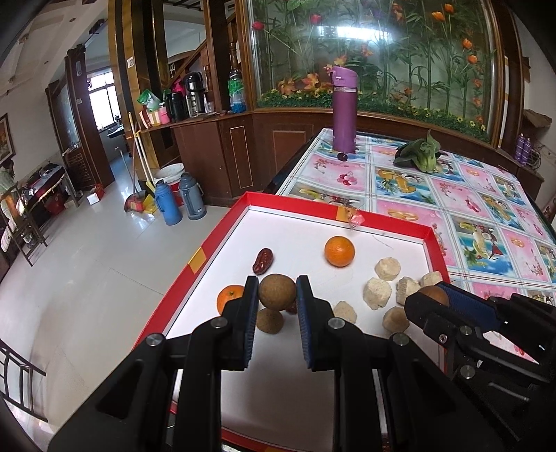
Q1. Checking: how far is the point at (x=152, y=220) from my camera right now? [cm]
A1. That's 167.5 cm.

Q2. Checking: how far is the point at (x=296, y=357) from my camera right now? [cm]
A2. That's 15.0 cm.

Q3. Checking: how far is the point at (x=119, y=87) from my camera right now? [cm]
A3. That's 125.5 cm.

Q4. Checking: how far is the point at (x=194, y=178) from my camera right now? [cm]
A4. That's 148.0 cm.

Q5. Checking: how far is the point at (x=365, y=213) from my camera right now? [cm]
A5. That's 25.1 cm.

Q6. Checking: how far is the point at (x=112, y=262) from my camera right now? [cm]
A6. That's 129.8 cm.

